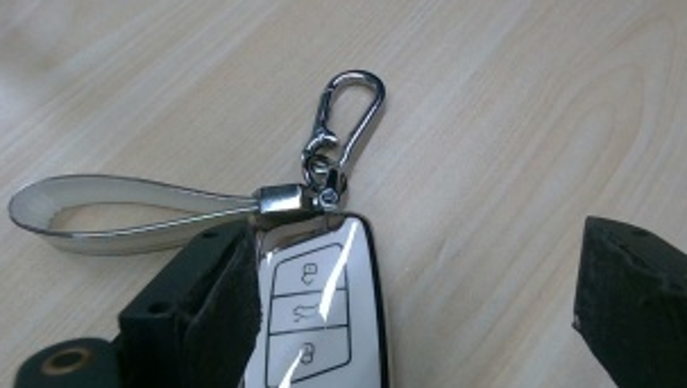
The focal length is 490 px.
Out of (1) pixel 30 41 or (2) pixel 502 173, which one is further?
(1) pixel 30 41

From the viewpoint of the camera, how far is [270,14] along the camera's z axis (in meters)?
0.202

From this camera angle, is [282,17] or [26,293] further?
[282,17]

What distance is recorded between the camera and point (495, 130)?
0.171 m

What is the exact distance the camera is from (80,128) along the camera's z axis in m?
0.185

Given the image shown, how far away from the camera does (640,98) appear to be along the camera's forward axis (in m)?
0.172

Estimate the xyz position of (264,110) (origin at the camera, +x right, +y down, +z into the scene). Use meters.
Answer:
(-0.028, -0.030, 0.182)

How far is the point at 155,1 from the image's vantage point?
211 millimetres

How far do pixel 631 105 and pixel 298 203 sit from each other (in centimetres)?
12.5

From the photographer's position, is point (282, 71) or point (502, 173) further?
point (282, 71)

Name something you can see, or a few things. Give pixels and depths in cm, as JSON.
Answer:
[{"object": "white key fob", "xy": [318, 334], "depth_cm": 12.9}]

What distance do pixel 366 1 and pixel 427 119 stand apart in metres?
0.062

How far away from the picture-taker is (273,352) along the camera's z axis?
12.8 cm

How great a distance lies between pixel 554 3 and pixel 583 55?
28 millimetres

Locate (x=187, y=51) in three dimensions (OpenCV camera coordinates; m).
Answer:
(-0.060, -0.055, 0.197)

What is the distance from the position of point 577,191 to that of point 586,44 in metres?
0.065

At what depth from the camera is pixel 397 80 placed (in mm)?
184

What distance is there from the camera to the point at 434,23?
195mm
